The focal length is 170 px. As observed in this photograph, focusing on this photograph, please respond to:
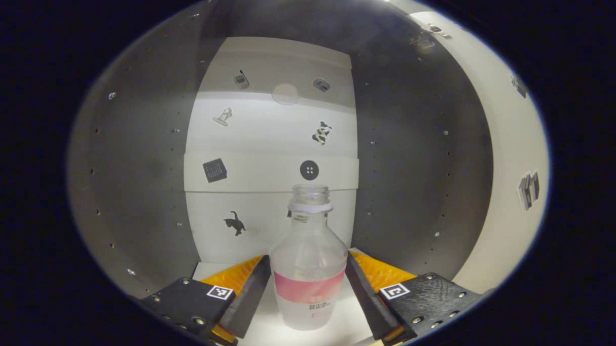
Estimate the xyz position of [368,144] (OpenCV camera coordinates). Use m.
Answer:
(0.132, -0.072, 0.333)

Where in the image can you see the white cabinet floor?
(267, 339)

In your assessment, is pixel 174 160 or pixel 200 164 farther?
pixel 200 164

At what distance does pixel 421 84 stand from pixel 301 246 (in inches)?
12.20

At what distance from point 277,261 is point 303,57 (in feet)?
1.526

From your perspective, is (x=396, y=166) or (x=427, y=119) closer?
(x=427, y=119)

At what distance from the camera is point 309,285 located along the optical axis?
0.317 feet

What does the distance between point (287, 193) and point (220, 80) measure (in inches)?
12.04

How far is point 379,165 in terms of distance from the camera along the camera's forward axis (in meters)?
0.301

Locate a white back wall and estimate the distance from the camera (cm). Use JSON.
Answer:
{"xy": [267, 130], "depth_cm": 29.4}

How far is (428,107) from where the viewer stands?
0.182 meters

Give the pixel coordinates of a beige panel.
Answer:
[510, 191]

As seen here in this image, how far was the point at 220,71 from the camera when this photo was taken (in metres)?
0.246

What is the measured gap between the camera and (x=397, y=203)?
10.07 inches

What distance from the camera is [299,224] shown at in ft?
0.378

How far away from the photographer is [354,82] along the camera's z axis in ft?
1.172

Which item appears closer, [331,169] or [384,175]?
[384,175]

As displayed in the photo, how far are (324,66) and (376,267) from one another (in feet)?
1.535

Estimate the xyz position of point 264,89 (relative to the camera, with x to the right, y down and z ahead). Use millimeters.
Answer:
(-89, -197, 288)

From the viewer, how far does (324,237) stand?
11.5cm
